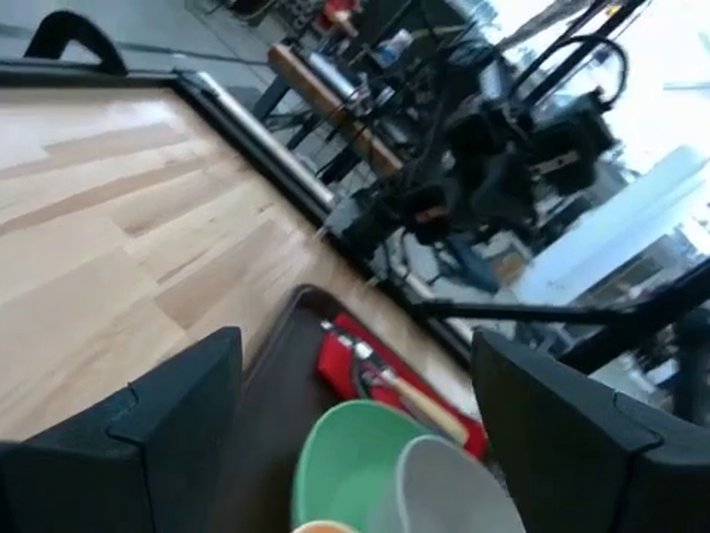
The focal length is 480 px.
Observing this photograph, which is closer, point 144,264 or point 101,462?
point 101,462

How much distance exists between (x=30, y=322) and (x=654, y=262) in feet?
18.435

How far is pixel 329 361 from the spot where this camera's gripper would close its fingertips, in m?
0.375

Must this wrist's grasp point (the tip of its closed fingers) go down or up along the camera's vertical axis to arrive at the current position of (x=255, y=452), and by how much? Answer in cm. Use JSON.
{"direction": "down", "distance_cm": 11.5}

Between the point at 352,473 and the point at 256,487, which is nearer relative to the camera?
the point at 256,487

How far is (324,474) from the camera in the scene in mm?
356

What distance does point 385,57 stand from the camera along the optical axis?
3.108 metres

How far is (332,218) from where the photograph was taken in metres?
0.740

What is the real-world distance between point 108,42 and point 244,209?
246 millimetres

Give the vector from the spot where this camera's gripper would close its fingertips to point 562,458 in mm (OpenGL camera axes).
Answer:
(30, -10, 34)

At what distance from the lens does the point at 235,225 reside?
1.822 ft

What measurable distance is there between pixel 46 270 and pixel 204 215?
0.218 m

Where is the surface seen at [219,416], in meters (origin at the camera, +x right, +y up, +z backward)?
(-0.025, -0.028, -0.088)

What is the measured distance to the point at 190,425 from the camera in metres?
0.073

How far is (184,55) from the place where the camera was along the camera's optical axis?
3.575 metres

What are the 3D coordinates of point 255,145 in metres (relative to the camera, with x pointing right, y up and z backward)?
(-0.157, 0.188, -0.739)

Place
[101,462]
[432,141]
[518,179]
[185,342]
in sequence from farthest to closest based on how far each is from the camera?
[432,141], [518,179], [185,342], [101,462]

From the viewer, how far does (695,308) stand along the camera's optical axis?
67.3cm

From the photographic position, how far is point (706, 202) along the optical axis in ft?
15.786

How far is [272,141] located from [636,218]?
15.309 feet

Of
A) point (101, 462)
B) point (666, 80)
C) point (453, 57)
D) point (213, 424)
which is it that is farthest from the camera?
point (666, 80)

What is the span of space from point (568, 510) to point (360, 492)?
0.343 metres

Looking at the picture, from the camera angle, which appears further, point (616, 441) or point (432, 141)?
point (432, 141)

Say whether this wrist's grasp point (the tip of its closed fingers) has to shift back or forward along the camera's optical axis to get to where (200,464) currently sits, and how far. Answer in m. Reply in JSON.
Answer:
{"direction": "back", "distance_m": 0.031}

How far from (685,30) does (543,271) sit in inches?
98.14

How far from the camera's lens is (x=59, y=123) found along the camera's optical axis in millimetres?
438

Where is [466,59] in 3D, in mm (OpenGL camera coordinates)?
(170, 318, -754)
